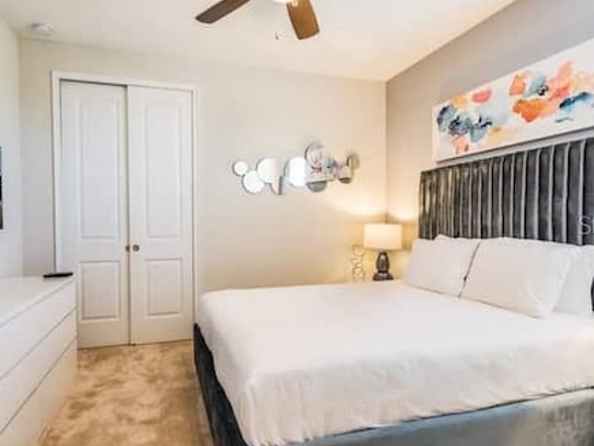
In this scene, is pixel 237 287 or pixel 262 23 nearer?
pixel 262 23

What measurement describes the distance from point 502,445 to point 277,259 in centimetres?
251

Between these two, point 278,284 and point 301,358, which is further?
point 278,284

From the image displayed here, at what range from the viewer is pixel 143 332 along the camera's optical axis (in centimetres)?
336

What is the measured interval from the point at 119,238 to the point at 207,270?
900 mm

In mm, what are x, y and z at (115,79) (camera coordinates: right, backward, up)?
(-1672, -3192, 1306)

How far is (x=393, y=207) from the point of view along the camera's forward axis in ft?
13.9

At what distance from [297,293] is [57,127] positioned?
8.35 feet

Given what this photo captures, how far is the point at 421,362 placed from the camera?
158cm

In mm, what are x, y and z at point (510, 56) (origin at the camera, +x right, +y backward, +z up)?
(1519, -2866, 1203)

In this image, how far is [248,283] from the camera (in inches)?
148

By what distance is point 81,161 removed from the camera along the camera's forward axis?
3136 mm

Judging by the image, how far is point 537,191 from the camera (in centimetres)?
258

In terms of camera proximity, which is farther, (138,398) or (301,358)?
(138,398)

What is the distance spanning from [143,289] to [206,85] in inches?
81.9

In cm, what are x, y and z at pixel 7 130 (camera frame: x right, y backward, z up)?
(-230, -267, 73)

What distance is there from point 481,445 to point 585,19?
97.1 inches

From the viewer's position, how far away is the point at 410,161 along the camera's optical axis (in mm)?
3952

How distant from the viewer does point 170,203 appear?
3451mm

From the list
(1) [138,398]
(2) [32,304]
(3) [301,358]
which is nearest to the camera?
(3) [301,358]

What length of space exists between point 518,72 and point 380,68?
4.84 ft

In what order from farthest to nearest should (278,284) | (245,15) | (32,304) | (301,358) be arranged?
(278,284) → (245,15) → (32,304) → (301,358)

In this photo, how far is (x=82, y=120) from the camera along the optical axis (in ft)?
10.3
